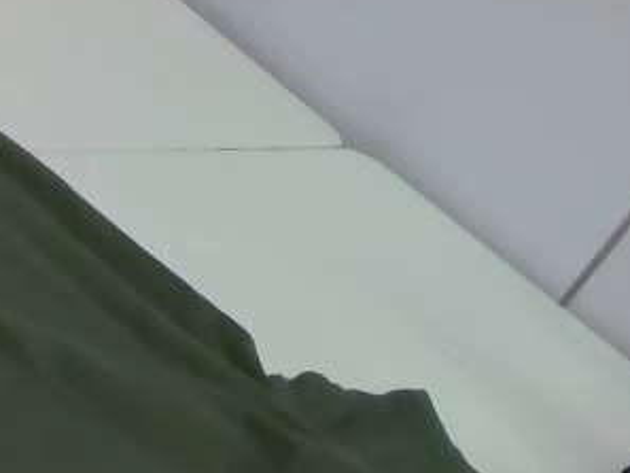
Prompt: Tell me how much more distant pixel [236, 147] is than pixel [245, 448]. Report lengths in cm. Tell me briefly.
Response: Just about 29.8 cm.

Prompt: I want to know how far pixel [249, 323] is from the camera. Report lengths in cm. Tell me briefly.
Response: The depth is 58.4 cm.

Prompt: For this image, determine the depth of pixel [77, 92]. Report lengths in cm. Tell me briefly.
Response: Around 70.6 cm.

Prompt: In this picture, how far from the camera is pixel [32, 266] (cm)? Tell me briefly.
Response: I'd estimate 51.2 cm.

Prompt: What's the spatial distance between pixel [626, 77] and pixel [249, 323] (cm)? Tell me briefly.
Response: Roughly 35.2 cm.

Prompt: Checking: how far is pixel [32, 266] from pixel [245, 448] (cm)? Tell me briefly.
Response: That's roughly 11.5 cm.

